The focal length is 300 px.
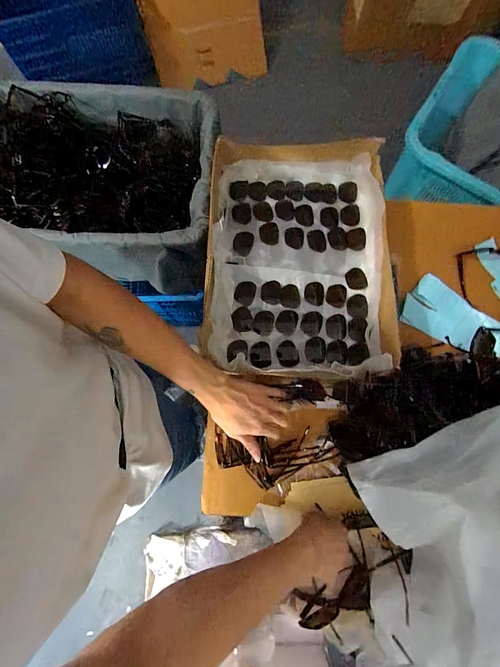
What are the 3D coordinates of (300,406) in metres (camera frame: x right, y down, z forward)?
(0.096, 0.139, 0.567)

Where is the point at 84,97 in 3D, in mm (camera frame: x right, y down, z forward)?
(-452, -643, 816)

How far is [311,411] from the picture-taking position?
0.574 m

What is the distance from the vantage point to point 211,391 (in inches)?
17.29

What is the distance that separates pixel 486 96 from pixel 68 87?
119.9cm

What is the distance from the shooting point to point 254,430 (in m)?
0.467

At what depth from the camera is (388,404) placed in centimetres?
54.7

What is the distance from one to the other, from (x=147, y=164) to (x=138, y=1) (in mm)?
1020

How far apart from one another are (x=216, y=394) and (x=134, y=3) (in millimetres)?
1778

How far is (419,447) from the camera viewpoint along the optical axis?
39.5 cm

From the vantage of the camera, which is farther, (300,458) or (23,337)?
(300,458)

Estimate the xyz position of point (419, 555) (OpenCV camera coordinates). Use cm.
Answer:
(23.6, 30.9, 41.7)

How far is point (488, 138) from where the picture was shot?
94.0cm

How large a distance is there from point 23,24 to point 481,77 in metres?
1.827

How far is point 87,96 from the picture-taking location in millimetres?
814

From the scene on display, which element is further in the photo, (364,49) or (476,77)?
(476,77)

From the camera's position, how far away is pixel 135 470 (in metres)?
0.417

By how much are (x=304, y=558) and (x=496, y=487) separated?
0.267 m

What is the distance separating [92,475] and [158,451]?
0.553 ft

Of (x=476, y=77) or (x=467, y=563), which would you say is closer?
(x=467, y=563)

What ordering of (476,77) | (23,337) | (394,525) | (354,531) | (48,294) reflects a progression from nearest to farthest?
(23,337), (48,294), (394,525), (354,531), (476,77)

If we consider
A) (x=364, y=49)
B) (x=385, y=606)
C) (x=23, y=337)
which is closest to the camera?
(x=23, y=337)

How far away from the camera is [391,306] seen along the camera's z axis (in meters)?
0.574
